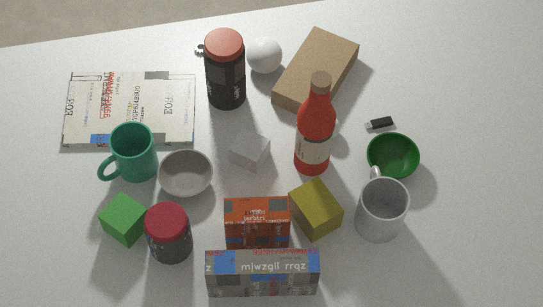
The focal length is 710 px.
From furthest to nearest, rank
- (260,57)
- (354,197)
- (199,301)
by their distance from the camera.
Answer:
(260,57), (354,197), (199,301)

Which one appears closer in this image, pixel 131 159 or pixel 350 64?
pixel 131 159

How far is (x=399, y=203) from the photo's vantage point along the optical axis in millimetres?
1133

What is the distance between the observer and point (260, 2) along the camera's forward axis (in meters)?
2.381

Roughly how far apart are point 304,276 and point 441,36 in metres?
0.590

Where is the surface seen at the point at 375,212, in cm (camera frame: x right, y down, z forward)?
(16.9, 9.6, 116.0)

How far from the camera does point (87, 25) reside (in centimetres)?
231.9

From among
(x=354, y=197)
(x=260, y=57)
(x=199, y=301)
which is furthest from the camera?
(x=260, y=57)

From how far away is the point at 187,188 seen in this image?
3.862ft

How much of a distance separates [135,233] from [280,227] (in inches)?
9.07

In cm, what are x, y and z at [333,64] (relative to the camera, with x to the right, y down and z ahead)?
(11.0, -15.8, 126.9)

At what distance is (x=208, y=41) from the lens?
1148 mm

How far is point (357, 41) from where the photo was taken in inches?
53.15

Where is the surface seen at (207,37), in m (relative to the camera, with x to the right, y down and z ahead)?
(-0.103, -0.188, 1.152)

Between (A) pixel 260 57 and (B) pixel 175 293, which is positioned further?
(A) pixel 260 57

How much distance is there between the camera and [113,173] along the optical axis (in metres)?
1.166

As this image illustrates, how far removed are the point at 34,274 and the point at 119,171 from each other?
20.6cm

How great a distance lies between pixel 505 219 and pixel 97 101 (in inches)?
28.38

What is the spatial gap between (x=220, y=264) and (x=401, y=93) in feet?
1.610

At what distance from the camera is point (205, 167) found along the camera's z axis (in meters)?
1.185

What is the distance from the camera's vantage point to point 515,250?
44.65 inches

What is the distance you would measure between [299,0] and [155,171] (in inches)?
53.04
